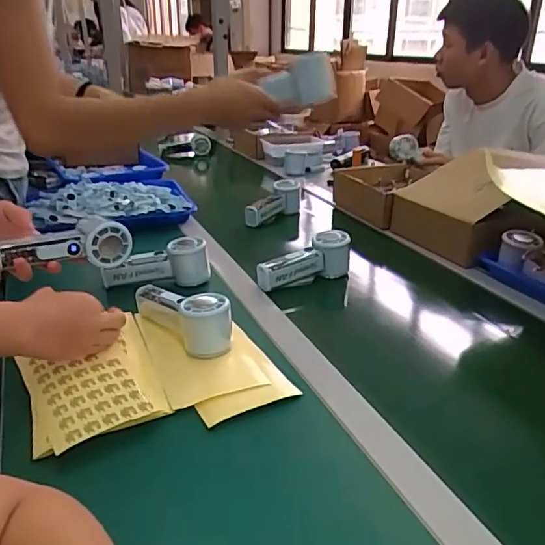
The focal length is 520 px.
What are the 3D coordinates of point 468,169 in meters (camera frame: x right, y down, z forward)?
(0.334, -0.176, 0.881)

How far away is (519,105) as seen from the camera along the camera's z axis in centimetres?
130.6

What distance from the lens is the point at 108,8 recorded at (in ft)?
6.54

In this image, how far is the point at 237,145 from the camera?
5.094 ft

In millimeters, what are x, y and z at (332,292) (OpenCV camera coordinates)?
(93, 31, 811)

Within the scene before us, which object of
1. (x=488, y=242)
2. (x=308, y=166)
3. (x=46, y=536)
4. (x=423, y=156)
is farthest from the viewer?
(x=308, y=166)

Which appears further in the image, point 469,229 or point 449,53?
point 449,53

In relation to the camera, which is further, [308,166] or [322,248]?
[308,166]

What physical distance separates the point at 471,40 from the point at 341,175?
1.734ft

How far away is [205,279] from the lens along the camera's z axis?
76.1cm

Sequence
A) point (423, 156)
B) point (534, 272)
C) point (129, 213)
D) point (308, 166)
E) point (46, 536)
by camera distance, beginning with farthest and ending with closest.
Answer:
point (308, 166) > point (423, 156) > point (129, 213) > point (534, 272) > point (46, 536)

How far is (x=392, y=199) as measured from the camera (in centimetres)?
91.9

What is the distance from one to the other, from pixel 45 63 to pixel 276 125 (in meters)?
0.84

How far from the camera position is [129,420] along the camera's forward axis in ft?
1.58

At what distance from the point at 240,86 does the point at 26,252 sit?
333 millimetres

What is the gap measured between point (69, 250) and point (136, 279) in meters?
0.15

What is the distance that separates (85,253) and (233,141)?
3.269 feet

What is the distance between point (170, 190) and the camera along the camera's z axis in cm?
110.1

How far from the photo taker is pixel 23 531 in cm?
28.0

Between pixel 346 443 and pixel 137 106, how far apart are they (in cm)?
53.0

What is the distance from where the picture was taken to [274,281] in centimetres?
74.2

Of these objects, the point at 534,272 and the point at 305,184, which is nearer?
the point at 534,272

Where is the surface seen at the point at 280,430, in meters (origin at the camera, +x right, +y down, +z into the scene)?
(0.008, 0.150, 0.488)
